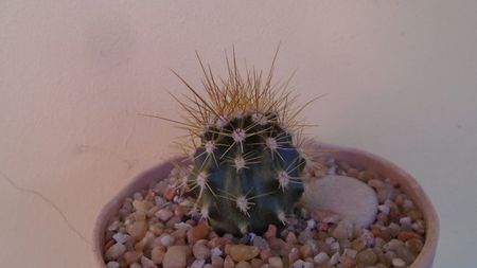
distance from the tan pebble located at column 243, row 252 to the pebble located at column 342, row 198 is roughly 2.0in
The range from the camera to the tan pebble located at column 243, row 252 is 10.5in.
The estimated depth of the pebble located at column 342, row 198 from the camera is 11.6in.
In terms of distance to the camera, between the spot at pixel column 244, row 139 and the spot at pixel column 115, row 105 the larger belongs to the spot at pixel column 115, row 105.
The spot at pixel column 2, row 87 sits 13.5in from the camera.
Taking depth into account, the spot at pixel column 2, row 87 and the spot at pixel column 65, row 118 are 1.2in apart.
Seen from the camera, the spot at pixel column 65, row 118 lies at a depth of 13.9in.
